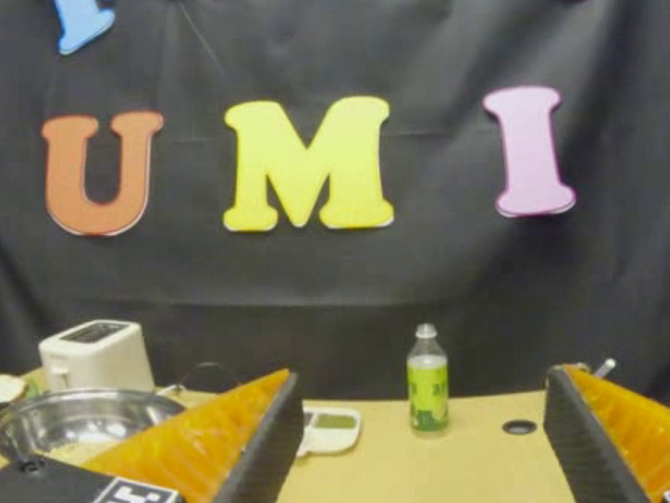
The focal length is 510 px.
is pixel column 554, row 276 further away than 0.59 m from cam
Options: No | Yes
Yes
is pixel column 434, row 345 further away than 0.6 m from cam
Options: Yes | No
Yes
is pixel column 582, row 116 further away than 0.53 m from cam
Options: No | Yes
Yes
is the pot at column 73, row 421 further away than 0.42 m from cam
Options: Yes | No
Yes
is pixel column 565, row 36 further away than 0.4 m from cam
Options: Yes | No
Yes
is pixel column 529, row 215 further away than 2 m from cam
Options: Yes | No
No
